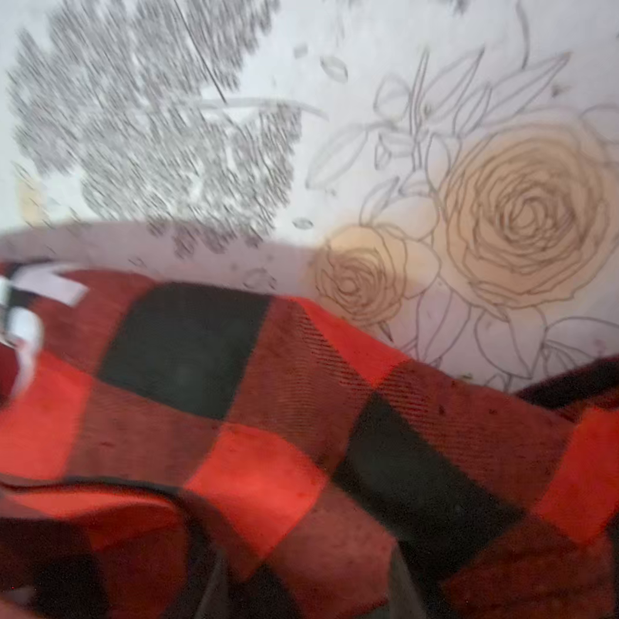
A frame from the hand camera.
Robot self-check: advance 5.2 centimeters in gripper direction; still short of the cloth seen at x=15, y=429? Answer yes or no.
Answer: No
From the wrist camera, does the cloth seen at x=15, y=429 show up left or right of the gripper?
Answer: Left
